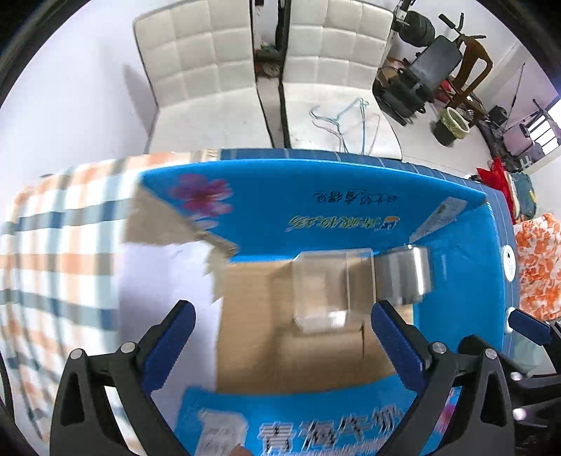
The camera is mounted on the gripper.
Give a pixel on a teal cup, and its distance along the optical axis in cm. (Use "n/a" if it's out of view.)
n/a

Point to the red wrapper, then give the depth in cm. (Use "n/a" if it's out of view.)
n/a

Locate a shiny metal cup and estimate the distance from the camera (cm). (Use "n/a" if it's out of view.)
(403, 277), 18.8 cm

What depth would a depth sensor at the camera report for the spot at (264, 410)?
around 16.3 cm

